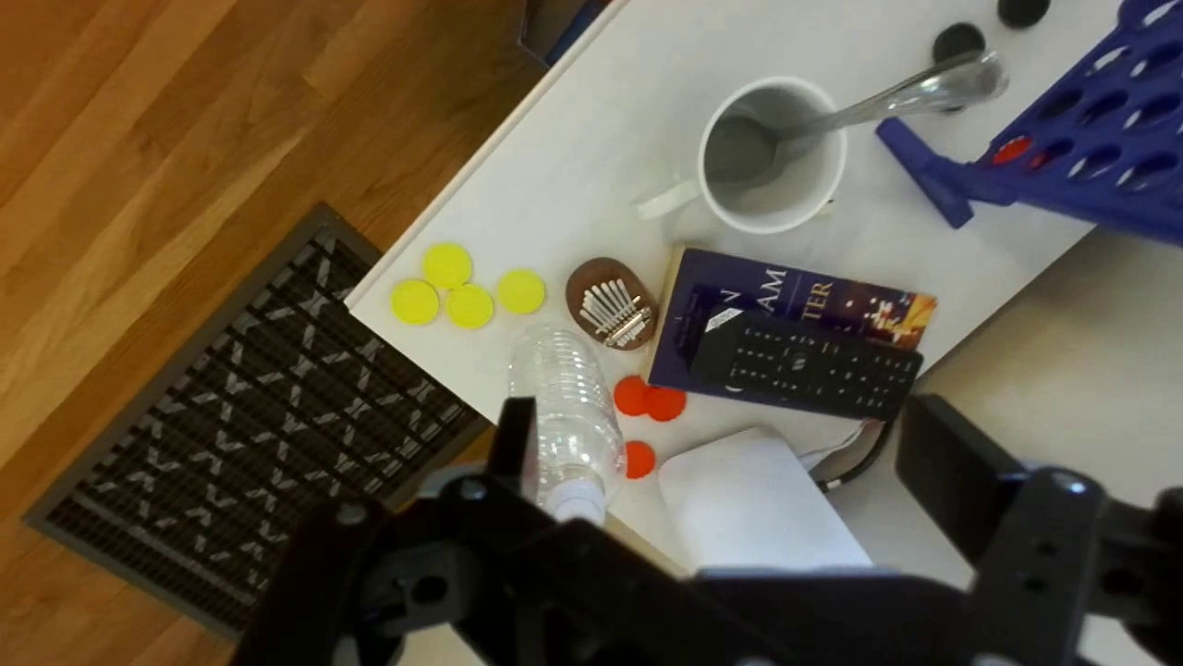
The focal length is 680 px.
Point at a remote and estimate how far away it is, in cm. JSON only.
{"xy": [808, 366], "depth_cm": 46.2}
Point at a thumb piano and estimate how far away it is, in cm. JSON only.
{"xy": [609, 302], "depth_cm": 46.2}
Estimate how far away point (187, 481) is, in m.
1.263
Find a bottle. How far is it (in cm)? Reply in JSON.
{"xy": [565, 397], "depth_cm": 37.3}
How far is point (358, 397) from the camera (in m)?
1.236
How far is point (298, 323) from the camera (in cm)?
116.0
